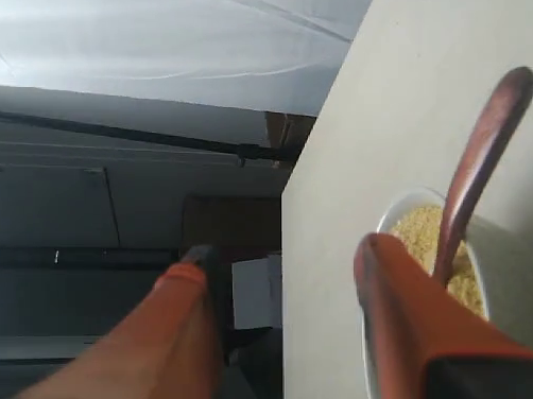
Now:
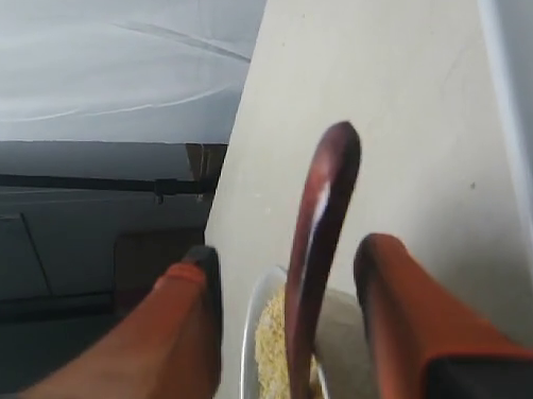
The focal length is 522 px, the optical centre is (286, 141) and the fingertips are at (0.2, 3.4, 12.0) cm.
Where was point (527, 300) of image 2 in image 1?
out of view
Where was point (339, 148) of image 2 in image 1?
[518, 85]
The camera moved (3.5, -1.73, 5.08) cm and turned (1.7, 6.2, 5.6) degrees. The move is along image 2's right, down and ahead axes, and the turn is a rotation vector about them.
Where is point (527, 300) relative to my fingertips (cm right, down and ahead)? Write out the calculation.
In image 1: out of view, so can't triangulate
Estimated depth ≈ 13.9 cm
Right of the camera = (x − centre x) × depth ÷ focal length = (527 − 286) × 13.9 ÷ 522 = 6.4 cm
Down from the camera = (y − centre y) × depth ÷ focal length = (300 − 141) × 13.9 ÷ 522 = 4.2 cm
From the fingertips = (right, down, depth) − fingertips = (6.4, 4.2, 13.9) − (0.2, 3.4, 12.0) = (6.2, 0.8, 1.9) cm
Between the fingers? no
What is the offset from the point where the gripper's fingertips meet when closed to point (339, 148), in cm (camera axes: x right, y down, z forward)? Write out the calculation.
In image 1: (518, 85)
Lens distortion: small
Without the rotation = (518, 85) rotated by (-1.7, -6.2, -5.6) degrees = (447, 84)
Disparity in x = 447 − 339 = 108 px
Pixels from centre = 447 − 286 = 161 px
Depth = (focal length × move right − pixels from centre × move ahead) ÷ disparity = (522 × 3.5 − 161 × 5.08) ÷ 108 = (1827 − 817.88) ÷ 108 = 1009.12 ÷ 108 = 9.3 cm
Right of the camera = (x − centre x) × depth ÷ focal length = (339 − 286) × 9.3 ÷ 522 = 0.9 cm
Down from the camera = (y − centre y) × depth ÷ focal length = (148 − 141) × 9.3 ÷ 522 = 0.1 cm
From the fingertips = (right, down, depth) − fingertips = (0.9, 0.1, 9.3) − (0.2, 3.4, 12.0) = (0.7, -3.3, -2.7) cm
Between the fingers? no
